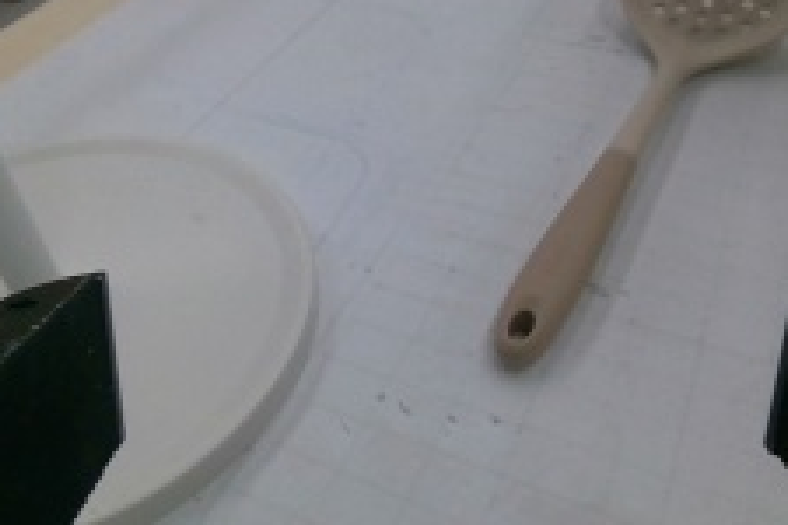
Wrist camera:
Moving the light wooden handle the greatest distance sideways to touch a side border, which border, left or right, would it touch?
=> Left
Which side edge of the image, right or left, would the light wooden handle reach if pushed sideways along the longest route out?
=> Left
